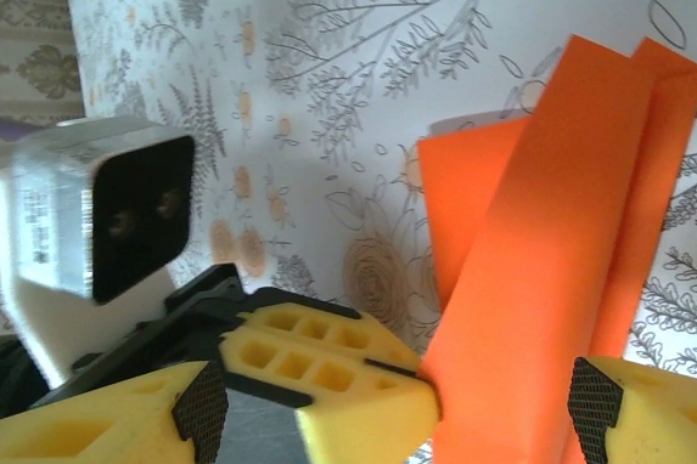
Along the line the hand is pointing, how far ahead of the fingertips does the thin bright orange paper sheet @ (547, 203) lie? 2.8 cm.
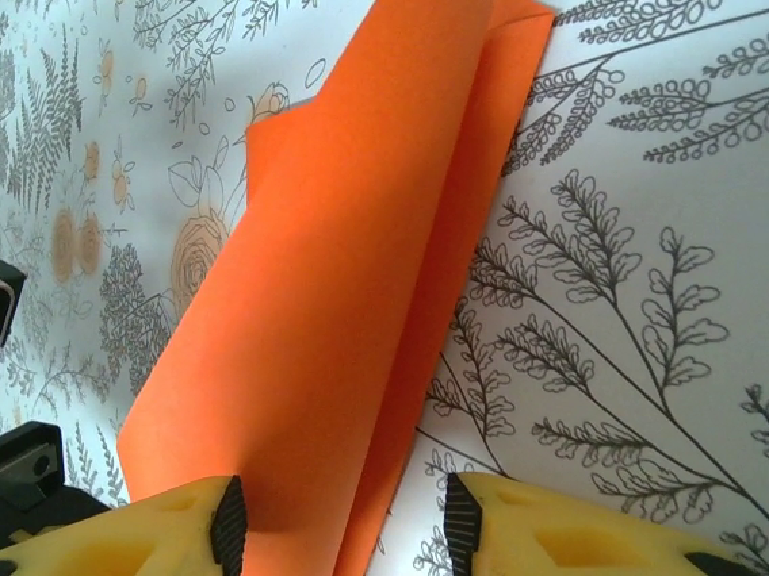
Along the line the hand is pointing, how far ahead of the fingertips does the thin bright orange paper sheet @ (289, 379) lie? 0.7 cm.
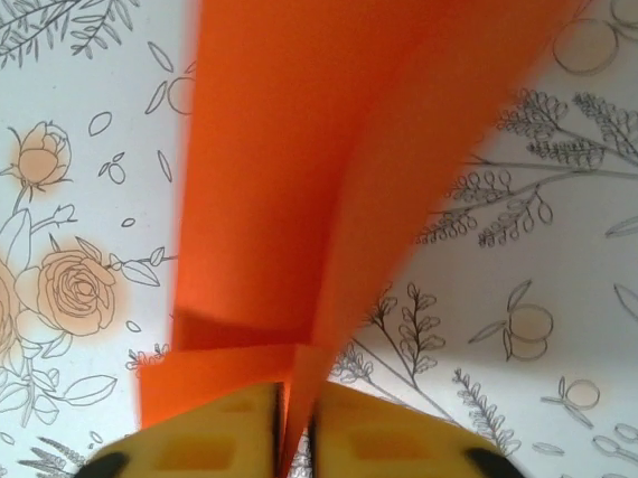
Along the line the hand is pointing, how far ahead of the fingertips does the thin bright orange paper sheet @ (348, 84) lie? 2.7 cm.
